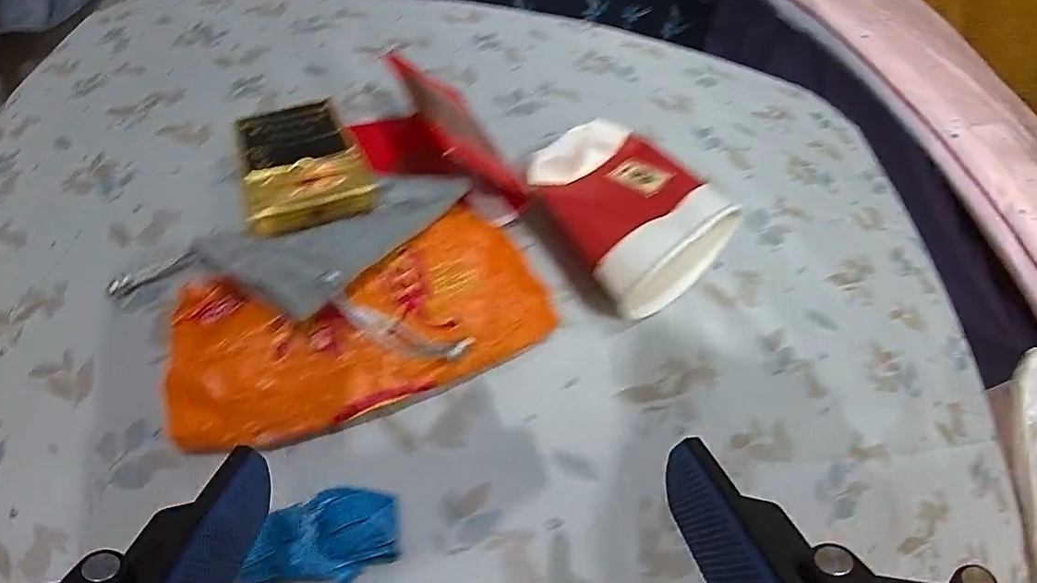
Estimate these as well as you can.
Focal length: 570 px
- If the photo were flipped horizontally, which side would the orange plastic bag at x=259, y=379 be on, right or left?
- right
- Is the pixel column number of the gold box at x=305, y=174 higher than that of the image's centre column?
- no
